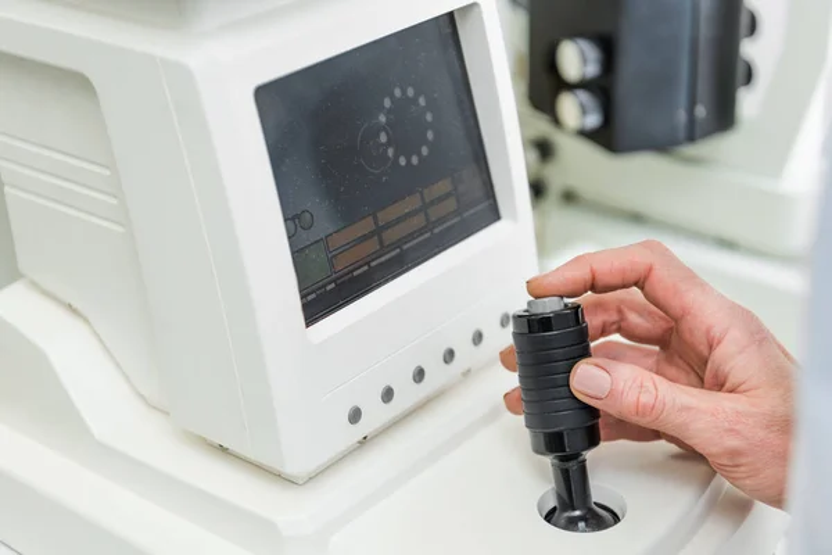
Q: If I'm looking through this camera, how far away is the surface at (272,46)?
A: About 718 millimeters.
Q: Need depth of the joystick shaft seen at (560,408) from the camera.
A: About 744 millimeters.
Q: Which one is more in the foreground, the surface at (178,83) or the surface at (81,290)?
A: The surface at (178,83).
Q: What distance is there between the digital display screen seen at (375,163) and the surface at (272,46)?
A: About 88 millimeters.
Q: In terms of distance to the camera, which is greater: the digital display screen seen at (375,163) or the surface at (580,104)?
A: The surface at (580,104).
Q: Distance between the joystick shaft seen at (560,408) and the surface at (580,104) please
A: About 342 millimeters.
